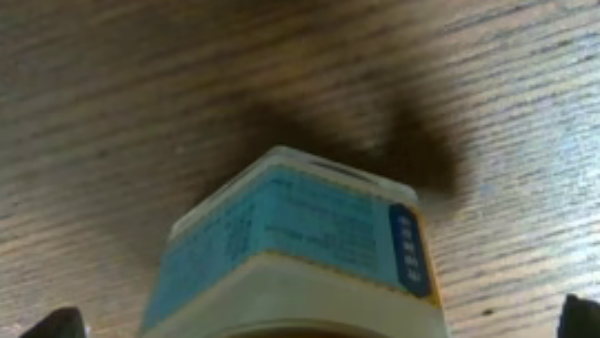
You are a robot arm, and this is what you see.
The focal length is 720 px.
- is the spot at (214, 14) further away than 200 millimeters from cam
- No.
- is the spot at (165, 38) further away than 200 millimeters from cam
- No.
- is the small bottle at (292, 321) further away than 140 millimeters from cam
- No.
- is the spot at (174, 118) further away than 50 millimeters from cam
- Yes.
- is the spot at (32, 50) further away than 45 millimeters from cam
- Yes.
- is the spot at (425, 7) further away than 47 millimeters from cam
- Yes.
